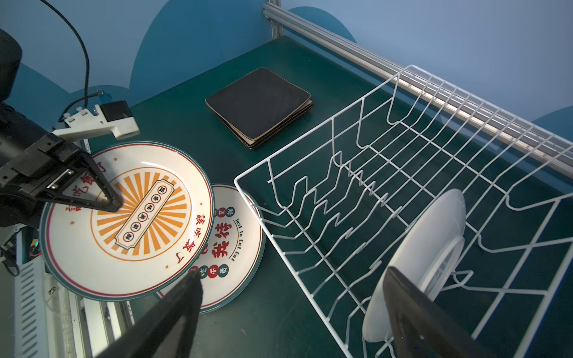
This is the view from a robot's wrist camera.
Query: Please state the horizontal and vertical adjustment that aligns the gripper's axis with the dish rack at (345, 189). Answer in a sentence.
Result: To center the dish rack at (345, 189) on the tool axis, the gripper moves 11.8 cm right and 13.7 cm down.
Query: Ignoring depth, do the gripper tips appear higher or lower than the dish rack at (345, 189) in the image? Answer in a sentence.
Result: The gripper tips are lower in the image.
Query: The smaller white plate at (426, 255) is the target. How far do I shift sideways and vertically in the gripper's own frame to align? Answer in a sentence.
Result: The alignment correction needed for the smaller white plate at (426, 255) in the gripper's own frame is 13.6 cm right and 7.4 cm down.
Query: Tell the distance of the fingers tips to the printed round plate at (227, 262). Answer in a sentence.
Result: The separation between the fingertips and the printed round plate at (227, 262) measures 28.9 cm.
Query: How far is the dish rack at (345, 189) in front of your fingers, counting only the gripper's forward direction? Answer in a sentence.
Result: The remaining forward travel before the fingers are even with the dish rack is 27.4 cm.
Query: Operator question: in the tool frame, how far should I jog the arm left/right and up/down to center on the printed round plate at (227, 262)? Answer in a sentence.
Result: Aligning the claw with the printed round plate at (227, 262) in gripper coordinates takes 10.1 cm left and 20.8 cm down.
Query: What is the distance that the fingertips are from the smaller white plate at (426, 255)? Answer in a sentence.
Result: The gap between the jaw tips and the smaller white plate at (426, 255) is about 17.1 cm.
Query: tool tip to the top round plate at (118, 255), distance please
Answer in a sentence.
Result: The distance from the fingertips to the top round plate at (118, 255) is 27.4 cm.
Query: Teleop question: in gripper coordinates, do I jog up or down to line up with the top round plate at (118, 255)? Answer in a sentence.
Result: In gripper coordinates, the vertical direction toward the top round plate at (118, 255) is down.
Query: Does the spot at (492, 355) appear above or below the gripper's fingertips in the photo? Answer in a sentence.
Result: The spot at (492, 355) appears below the gripper's fingertips in the photo.
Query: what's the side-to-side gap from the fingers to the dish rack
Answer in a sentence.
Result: With respect to the gripper tips, the lateral displacement of the dish rack is 11.8 cm right.
